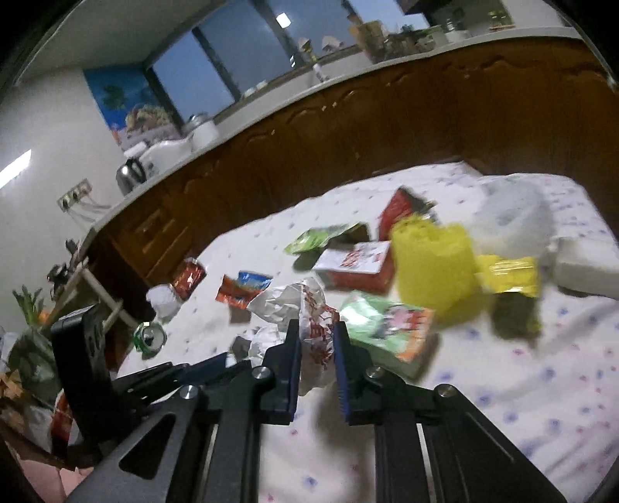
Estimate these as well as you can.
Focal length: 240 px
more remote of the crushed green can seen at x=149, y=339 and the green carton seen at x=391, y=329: the crushed green can
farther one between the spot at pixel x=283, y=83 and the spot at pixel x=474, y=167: the spot at pixel x=283, y=83
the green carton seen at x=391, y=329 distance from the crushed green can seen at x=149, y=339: 43.2cm
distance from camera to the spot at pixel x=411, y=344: 15.7cm
